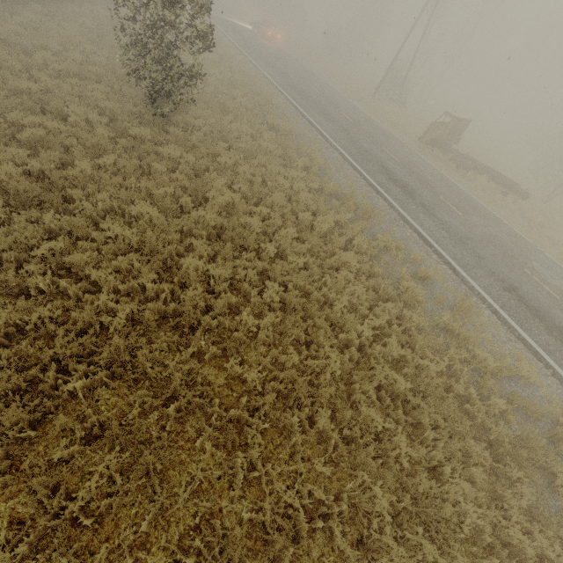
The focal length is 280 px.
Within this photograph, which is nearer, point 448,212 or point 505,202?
point 448,212

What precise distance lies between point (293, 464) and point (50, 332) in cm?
483

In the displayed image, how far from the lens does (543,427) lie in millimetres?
6598

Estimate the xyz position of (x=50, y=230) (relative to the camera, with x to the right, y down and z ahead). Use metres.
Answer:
(-5.14, -1.15, 6.27)

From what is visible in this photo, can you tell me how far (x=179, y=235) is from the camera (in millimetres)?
7109

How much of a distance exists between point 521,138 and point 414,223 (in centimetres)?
3223

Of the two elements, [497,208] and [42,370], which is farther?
[497,208]

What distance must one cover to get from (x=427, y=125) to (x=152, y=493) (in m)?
31.1

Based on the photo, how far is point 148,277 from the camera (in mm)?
5742

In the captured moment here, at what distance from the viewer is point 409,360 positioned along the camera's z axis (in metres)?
6.78

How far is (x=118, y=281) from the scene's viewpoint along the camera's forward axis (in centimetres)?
577

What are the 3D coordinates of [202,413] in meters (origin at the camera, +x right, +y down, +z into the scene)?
(-1.36, 2.29, 4.86)

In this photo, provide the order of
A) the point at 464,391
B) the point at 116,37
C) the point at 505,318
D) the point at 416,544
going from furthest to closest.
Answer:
the point at 116,37 → the point at 505,318 → the point at 464,391 → the point at 416,544

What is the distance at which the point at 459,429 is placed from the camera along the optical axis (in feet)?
18.1

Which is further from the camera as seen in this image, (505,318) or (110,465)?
(505,318)

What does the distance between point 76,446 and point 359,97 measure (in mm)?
29239

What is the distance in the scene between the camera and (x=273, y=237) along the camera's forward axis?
8367mm

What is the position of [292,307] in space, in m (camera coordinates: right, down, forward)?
(0.27, 0.63, 6.86)

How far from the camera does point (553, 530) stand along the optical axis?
4867 mm

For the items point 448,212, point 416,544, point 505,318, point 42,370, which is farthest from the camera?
point 448,212

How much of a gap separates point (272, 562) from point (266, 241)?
6495 millimetres
